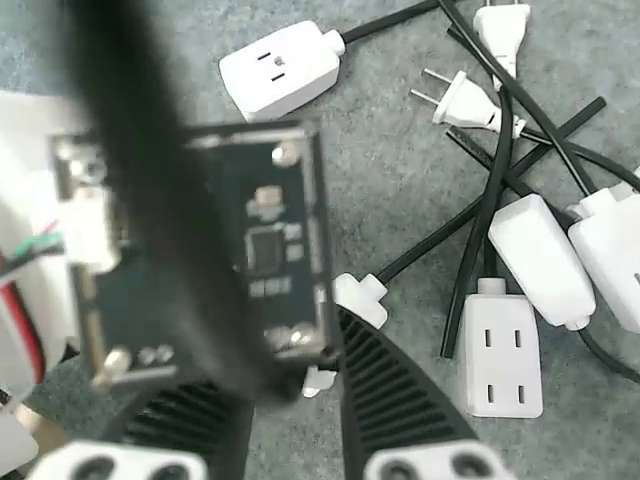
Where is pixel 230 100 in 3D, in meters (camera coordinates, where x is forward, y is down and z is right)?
(0.223, -0.069, -0.049)

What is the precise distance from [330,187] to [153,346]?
0.446 ft

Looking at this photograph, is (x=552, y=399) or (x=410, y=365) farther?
(x=552, y=399)

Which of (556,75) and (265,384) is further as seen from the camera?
(556,75)

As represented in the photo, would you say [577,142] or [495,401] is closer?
[495,401]

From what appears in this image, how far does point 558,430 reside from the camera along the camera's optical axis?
7.67 inches

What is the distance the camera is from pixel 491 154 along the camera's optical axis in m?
0.21

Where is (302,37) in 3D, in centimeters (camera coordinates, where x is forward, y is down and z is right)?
(20.4, -9.2, -1.2)

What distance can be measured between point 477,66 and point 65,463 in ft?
0.72

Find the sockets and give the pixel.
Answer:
(506, 361)

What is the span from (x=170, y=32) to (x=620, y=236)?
225 mm

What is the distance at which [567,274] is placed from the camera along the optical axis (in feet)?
0.57

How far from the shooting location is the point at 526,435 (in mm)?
195

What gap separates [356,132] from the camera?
0.710ft

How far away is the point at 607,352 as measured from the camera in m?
0.20

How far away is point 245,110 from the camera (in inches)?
7.84

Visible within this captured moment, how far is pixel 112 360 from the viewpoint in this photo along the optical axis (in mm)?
91

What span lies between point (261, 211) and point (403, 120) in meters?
0.14
